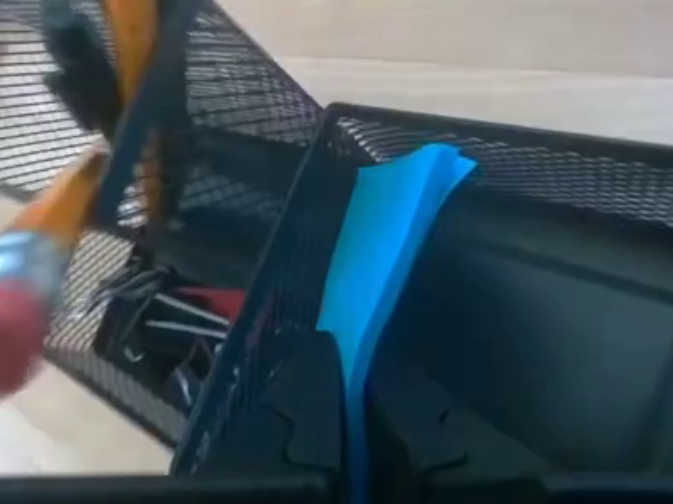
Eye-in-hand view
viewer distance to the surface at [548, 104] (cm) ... 16.9
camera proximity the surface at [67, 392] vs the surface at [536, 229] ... surface at [536, 229]
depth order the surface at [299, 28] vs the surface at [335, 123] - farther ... surface at [299, 28]
